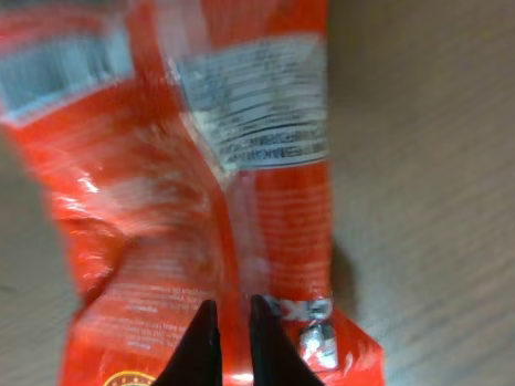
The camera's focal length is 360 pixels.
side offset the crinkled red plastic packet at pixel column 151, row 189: left: 1 in
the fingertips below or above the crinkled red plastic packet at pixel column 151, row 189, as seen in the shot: below
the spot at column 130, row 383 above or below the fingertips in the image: below
